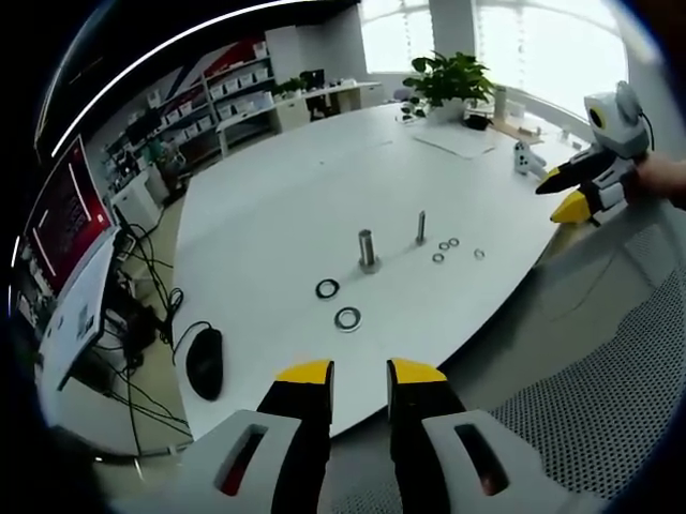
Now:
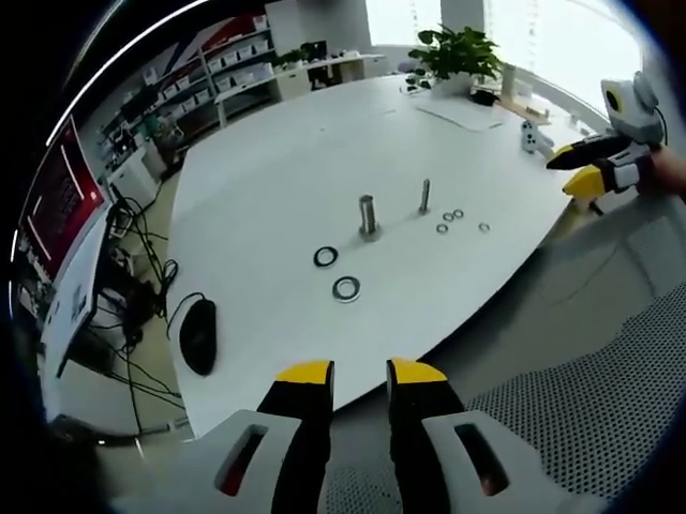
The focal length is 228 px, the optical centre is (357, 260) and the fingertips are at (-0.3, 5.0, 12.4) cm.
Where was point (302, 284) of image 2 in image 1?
[305, 314]
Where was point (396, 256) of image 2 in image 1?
[394, 287]
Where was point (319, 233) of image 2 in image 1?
[320, 265]
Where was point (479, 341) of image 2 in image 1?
[478, 363]
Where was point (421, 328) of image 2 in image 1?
[421, 354]
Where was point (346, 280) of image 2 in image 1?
[347, 310]
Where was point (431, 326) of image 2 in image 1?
[431, 349]
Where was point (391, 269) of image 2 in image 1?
[390, 299]
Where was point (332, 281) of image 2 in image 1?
[334, 311]
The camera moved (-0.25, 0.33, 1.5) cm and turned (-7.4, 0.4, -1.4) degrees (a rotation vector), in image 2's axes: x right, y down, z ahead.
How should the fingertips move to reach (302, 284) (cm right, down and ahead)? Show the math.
Match in image 1: (305, 314)
Lens distortion: small
Corrected for the turn = (305, 314) rotated by (7.4, -0.4, 1.4) degrees = (304, 282)
Disparity in x = 304 - 302 = 2 px, too small to triangulate
Depth: about 29.5 cm
Right of the camera: about -7.3 cm
Down from the camera: about 3.2 cm
From the fingertips = (right, down, depth) - fingertips = (-7.3, 3.2, 29.5) - (-0.3, 5.0, 12.4) = (-7.0, -1.8, 17.1) cm
Between the fingers? no
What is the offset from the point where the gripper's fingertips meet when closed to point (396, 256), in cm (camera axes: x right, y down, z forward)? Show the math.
Match in image 1: (394, 287)
Lens distortion: small
Corrected for the turn = (394, 287) rotated by (7.4, -0.4, 1.4) degrees = (392, 258)
Disparity in x = 392 - 396 = -4 px, too small to triangulate
Depth: about 30.3 cm
Right of the camera = (x - centre x) * depth / focal length = (396 - 357) * 30.3 / 228 = 5.2 cm
Down from the camera = (y - centre y) * depth / focal length = (256 - 260) * 30.3 / 228 = -0.5 cm
From the fingertips = (right, down, depth) - fingertips = (5.2, -0.5, 30.3) - (-0.3, 5.0, 12.4) = (5.5, -5.5, 17.9) cm
Between the fingers? no
